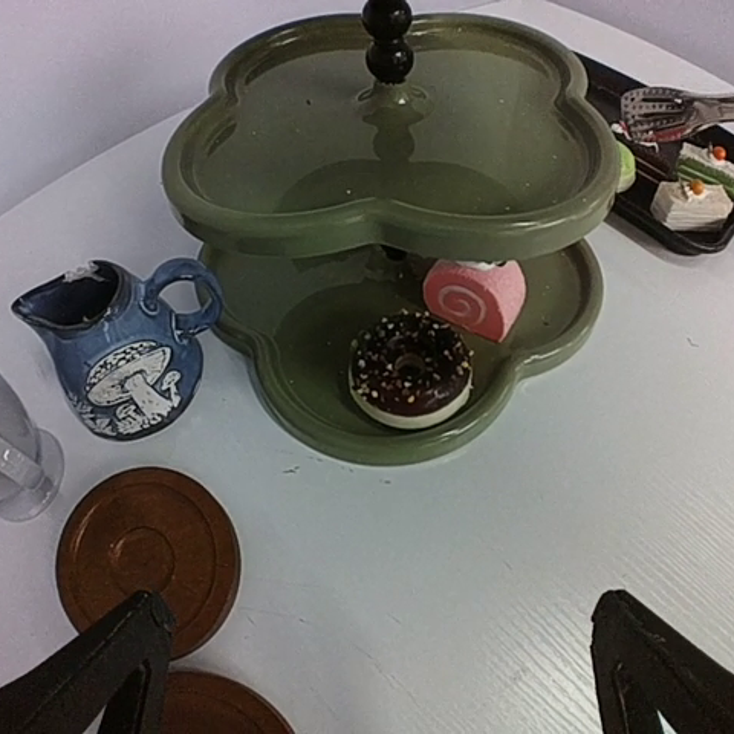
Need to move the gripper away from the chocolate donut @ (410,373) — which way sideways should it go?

left

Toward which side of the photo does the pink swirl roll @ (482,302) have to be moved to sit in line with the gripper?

left

